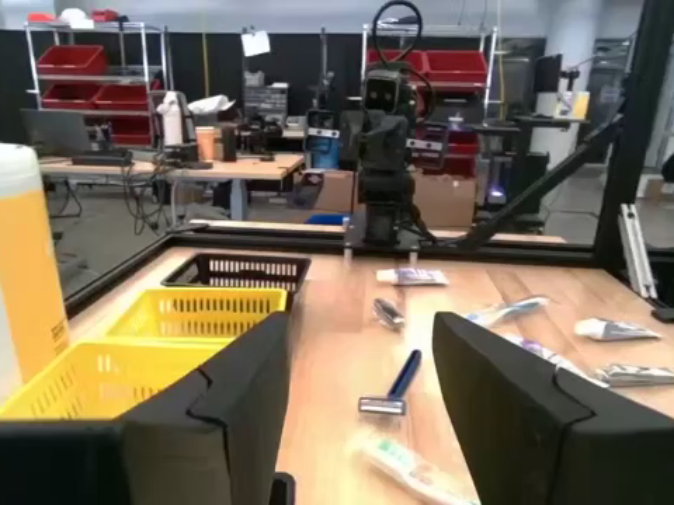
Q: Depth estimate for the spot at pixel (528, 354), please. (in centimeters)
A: 8.0 cm.
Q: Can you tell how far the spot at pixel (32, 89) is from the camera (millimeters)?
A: 4397 mm.
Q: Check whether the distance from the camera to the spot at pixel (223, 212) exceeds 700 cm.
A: No.
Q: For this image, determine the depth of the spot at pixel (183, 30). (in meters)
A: 4.342 m.
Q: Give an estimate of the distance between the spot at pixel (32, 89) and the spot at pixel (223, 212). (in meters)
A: 2.548 m.
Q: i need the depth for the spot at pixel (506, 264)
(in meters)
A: 0.755 m.
